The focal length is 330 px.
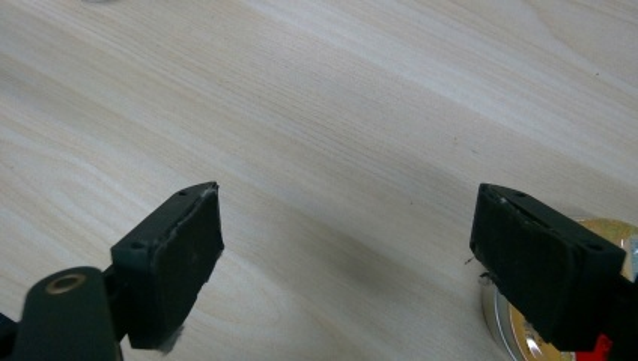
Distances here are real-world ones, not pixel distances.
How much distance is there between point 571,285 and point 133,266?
83 millimetres

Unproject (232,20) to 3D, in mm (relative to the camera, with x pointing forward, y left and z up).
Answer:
(170, 45, 84)

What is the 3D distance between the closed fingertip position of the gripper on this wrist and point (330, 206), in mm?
43

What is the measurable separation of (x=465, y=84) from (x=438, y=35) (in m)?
0.029

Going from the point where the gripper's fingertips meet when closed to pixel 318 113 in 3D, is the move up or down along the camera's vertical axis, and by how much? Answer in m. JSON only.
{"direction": "up", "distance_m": 0.039}

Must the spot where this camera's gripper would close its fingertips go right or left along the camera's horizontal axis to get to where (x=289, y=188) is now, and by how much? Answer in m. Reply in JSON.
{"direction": "left", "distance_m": 0.023}

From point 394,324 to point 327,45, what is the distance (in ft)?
0.452

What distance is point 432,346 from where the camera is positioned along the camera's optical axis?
144 mm

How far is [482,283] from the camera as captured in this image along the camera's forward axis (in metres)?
0.147

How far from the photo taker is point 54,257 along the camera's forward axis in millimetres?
158

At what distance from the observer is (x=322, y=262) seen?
0.152m

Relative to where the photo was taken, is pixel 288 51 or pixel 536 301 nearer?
pixel 536 301

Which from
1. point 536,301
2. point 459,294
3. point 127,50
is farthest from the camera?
point 127,50

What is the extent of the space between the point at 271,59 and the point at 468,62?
9.9cm

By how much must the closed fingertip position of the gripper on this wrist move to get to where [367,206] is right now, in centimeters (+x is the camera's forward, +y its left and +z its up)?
(4.2, -1.4, -0.6)

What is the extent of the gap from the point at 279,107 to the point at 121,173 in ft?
0.280

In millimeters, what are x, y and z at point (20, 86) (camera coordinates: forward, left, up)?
(171, 157, 49)

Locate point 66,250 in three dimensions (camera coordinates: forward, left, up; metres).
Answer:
(0.158, 0.122, -0.034)

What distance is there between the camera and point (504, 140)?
155 mm

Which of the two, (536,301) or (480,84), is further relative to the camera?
(480,84)

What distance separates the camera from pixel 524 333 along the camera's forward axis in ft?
0.398

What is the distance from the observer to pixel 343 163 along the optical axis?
15.7cm

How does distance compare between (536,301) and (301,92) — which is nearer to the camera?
(536,301)

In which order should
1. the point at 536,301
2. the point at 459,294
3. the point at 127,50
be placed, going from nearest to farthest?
1. the point at 536,301
2. the point at 459,294
3. the point at 127,50

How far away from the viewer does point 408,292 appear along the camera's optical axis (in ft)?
0.485

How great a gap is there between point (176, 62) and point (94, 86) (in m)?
0.045

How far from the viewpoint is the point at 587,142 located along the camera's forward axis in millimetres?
154
